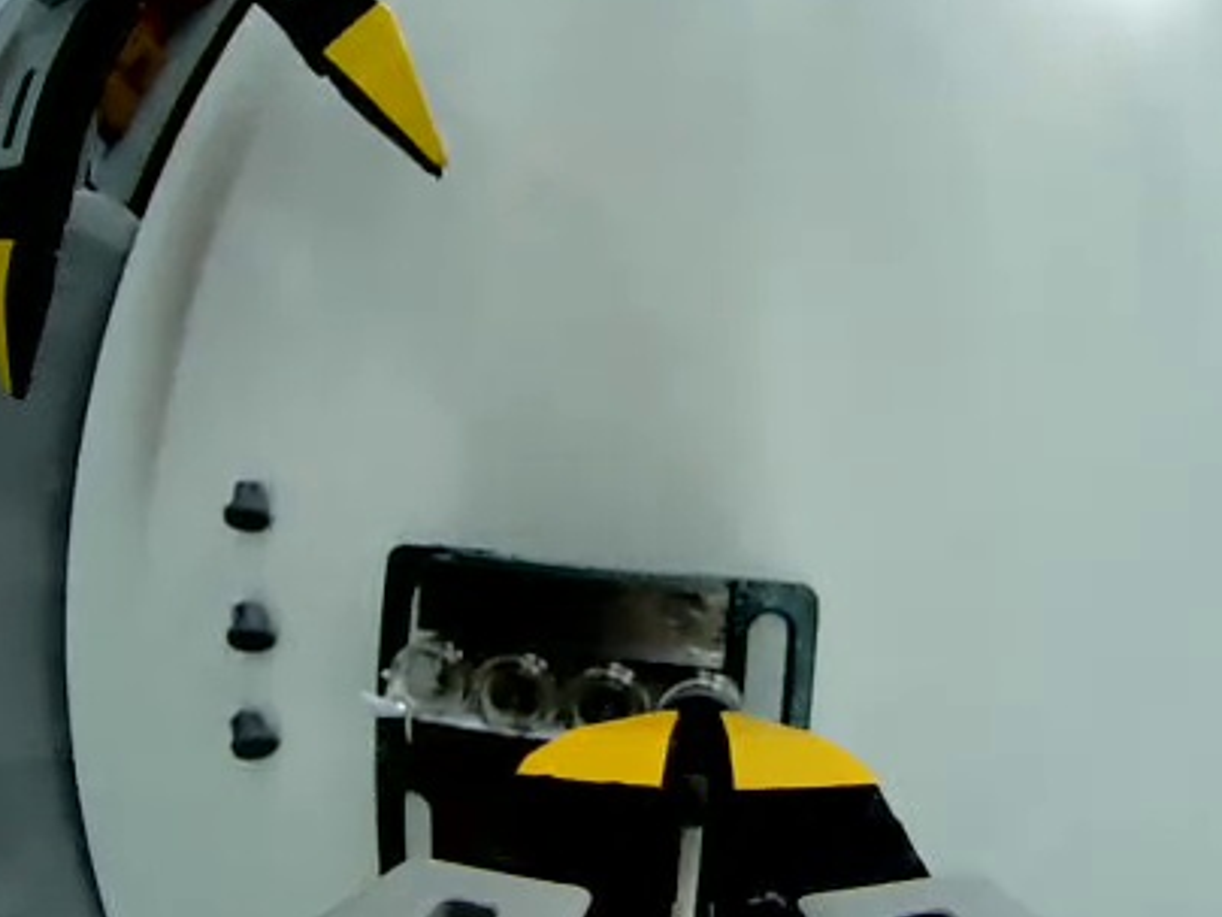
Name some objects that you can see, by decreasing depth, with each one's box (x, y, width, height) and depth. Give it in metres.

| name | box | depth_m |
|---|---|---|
| small black cap | [224, 478, 48, 55] | 0.186 |
| small black cap | [227, 599, 51, 55] | 0.175 |
| small black cap | [230, 708, 51, 55] | 0.167 |

